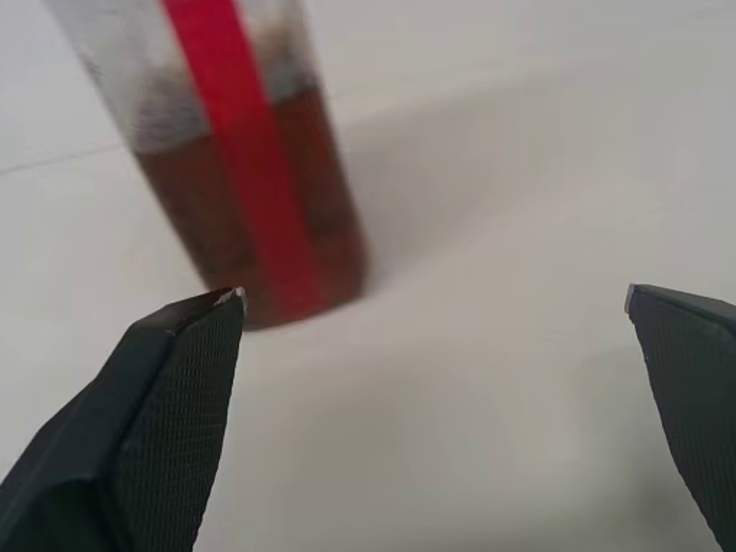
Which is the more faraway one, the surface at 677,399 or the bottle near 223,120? The bottle near 223,120.
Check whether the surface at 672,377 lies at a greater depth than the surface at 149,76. Nope.
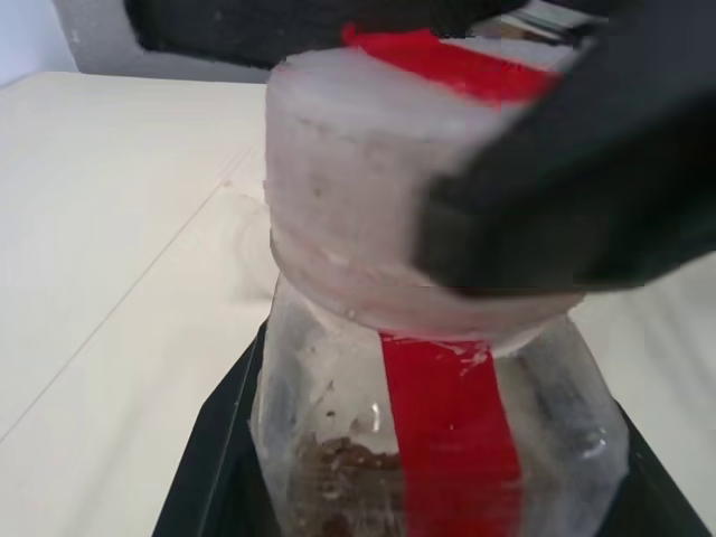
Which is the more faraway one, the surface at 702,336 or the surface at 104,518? The surface at 702,336.
